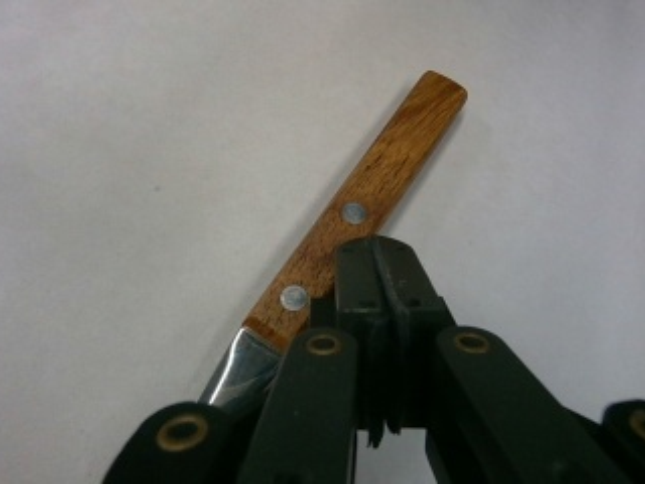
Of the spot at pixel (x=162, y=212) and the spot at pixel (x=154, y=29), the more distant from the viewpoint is the spot at pixel (x=154, y=29).
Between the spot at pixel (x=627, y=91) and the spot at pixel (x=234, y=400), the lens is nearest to the spot at pixel (x=234, y=400).
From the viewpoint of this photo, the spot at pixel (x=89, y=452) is 90 mm away.
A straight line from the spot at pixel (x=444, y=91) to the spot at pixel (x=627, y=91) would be 85 mm long.
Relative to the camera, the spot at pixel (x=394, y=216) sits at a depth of 124 mm.
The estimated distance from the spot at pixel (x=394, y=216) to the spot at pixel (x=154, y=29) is 96 mm.
